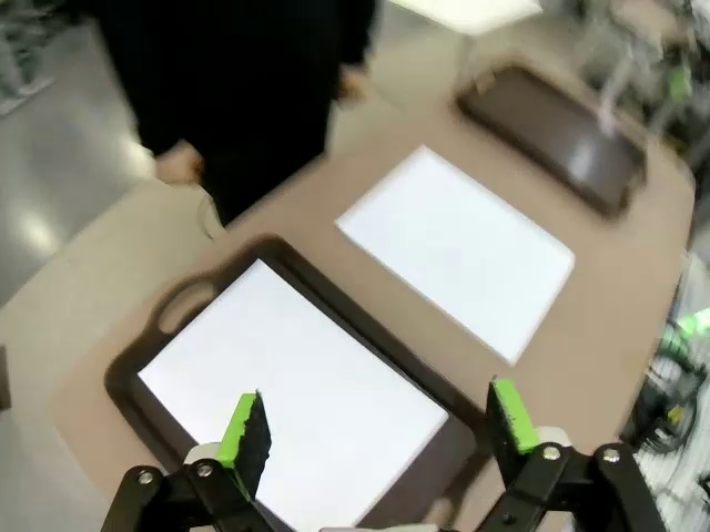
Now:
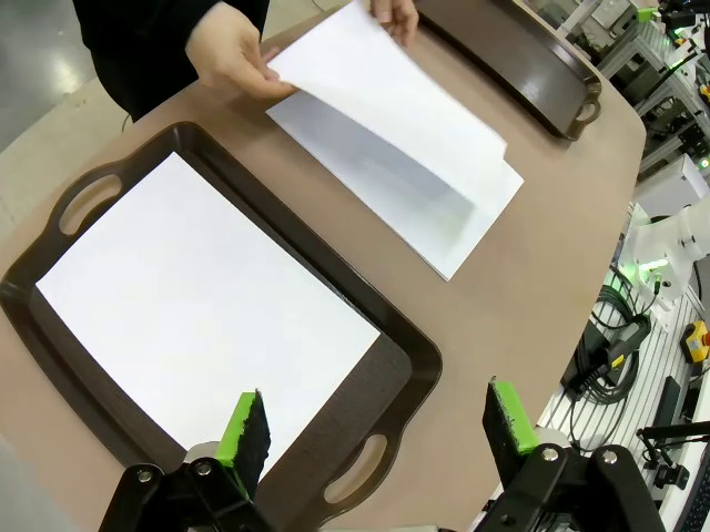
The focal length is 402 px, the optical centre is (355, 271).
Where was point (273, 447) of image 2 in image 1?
[351, 513]
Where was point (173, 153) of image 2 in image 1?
[258, 259]
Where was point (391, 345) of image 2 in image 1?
[458, 425]
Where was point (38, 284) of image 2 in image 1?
[140, 374]
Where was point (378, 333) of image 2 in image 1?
[447, 414]
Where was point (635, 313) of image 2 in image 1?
[696, 364]
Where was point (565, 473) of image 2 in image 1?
on the gripper
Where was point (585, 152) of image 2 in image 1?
[634, 219]
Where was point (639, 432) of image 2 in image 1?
[698, 478]
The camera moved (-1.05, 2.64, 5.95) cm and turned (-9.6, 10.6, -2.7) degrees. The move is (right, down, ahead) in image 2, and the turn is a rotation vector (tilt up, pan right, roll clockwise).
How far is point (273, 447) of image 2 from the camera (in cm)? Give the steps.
Match in image 1: (351, 513)
Lens distortion: too large to triangulate
Depth ~ 33.8 cm
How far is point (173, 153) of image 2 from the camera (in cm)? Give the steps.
Match in image 1: (258, 259)
Lens distortion: too large to triangulate
Depth ~ 39.0 cm
